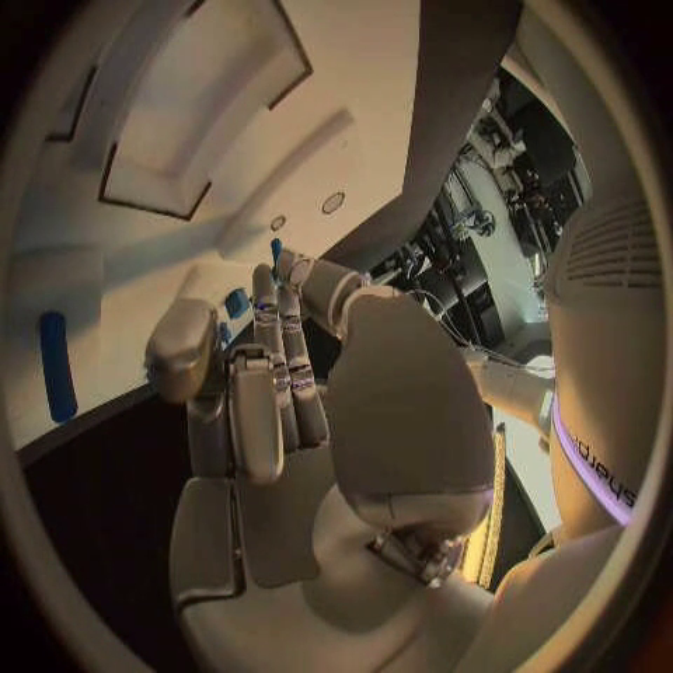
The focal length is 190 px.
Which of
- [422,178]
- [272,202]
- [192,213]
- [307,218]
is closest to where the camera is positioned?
[192,213]

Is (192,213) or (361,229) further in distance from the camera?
(361,229)

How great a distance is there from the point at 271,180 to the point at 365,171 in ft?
0.28

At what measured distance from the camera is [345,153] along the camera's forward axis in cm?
10.5

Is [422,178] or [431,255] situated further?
[431,255]

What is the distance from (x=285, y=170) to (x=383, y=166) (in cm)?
10.2

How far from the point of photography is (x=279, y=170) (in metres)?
0.09

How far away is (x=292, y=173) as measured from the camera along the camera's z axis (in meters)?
0.09

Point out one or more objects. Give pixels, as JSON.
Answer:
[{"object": "small blue peg", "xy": [275, 251]}]

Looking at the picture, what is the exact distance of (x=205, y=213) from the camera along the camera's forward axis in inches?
3.26

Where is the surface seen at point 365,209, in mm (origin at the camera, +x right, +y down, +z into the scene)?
(41, -121, 204)

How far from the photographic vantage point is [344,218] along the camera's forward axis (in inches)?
7.59

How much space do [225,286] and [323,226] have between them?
4.21 inches

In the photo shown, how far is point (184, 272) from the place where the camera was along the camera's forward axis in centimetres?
10.7

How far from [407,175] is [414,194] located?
0.261ft

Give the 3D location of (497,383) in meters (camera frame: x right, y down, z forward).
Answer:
(0.397, 0.091, 0.343)

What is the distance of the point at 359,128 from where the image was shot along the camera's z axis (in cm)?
9.1

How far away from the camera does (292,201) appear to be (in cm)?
11.7
